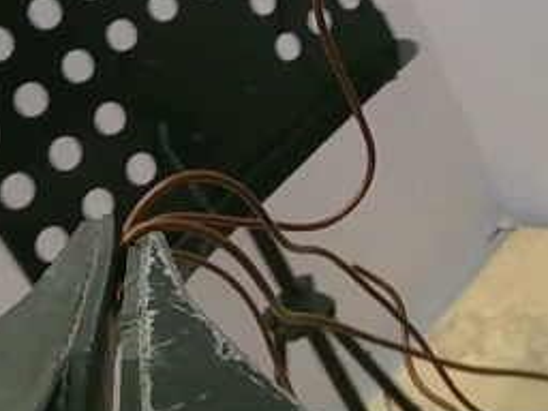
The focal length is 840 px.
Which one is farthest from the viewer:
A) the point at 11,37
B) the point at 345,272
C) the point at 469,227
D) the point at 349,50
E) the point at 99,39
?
the point at 469,227

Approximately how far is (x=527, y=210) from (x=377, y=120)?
11.02 inches

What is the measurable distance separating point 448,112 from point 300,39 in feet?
1.753

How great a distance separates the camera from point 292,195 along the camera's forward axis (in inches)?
39.59

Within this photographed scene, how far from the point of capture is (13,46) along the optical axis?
1.710 feet

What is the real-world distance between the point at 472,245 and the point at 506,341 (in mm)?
199

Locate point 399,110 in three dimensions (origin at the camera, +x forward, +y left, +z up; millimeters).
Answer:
(1109, -161, 126)

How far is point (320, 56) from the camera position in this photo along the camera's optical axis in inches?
27.25

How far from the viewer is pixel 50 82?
538mm

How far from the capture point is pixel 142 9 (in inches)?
22.97

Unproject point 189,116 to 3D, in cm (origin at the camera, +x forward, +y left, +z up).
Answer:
(60.9, 6.2, 6.5)

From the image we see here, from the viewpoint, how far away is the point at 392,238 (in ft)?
3.659

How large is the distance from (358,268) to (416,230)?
0.123 m

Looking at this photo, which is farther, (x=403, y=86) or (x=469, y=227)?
(x=469, y=227)

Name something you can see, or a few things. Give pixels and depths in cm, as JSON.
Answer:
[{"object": "perforated black music stand", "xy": [133, 95], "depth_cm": 57.9}]

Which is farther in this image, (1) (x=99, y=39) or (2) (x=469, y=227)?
(2) (x=469, y=227)

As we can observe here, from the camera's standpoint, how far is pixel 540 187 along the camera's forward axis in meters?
1.176

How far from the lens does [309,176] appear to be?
1019 millimetres
